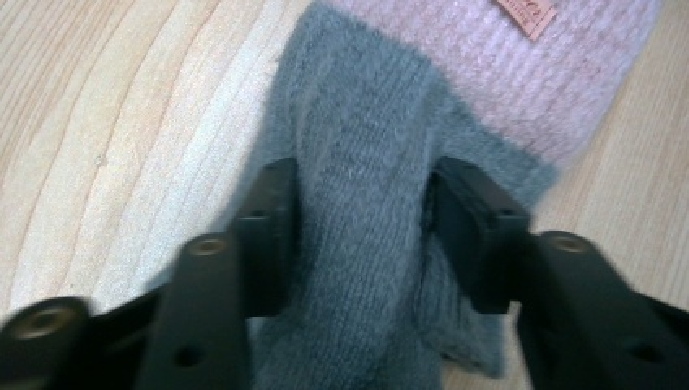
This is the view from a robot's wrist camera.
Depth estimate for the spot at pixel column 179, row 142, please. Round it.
5 inches
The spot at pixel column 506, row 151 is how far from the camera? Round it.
4 inches
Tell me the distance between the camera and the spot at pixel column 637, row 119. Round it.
5 inches
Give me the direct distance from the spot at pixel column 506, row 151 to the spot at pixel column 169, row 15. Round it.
5 inches
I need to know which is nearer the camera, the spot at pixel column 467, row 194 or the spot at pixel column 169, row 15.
the spot at pixel column 467, row 194
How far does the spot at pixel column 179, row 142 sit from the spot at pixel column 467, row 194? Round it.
4 inches
